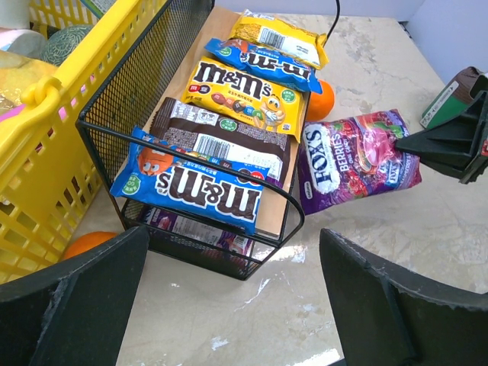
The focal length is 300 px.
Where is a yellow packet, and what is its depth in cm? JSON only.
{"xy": [263, 30], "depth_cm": 35.0}
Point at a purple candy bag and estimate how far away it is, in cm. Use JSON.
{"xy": [349, 162], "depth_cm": 36.7}
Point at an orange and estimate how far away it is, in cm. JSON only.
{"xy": [87, 242], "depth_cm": 32.5}
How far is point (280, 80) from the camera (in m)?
0.32
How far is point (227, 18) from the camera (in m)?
0.38
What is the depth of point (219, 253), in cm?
33.1
